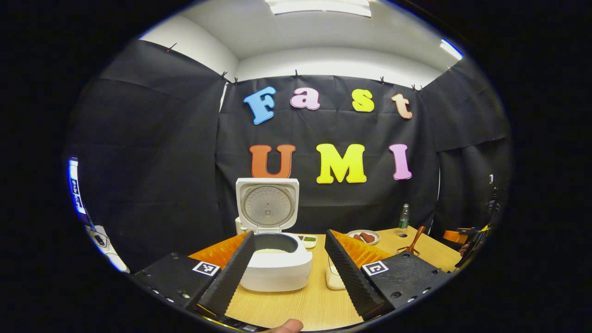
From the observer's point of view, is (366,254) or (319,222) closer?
(366,254)

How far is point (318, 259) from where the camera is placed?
505mm

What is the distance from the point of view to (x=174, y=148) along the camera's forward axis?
646 mm

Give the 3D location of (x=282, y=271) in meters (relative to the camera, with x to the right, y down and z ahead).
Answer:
(-0.027, 0.262, 0.258)

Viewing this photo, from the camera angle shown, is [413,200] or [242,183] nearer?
[242,183]

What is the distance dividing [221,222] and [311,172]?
0.775 metres

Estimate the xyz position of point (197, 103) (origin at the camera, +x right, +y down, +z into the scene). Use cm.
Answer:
(-66.4, -51.4, 75.6)

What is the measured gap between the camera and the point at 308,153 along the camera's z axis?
93.9 cm

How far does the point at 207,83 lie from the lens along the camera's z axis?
2.571ft

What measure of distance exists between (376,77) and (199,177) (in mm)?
1691

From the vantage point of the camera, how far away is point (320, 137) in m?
0.936

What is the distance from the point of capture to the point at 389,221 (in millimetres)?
823

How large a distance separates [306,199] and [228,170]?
1.907 ft

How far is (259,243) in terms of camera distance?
49.8 cm

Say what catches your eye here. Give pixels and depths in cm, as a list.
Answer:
- white rice cooker [277,270]: 25.6 cm

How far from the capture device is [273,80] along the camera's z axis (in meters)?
1.015

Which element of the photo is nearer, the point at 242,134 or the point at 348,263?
the point at 348,263

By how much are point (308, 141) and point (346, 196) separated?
472 mm
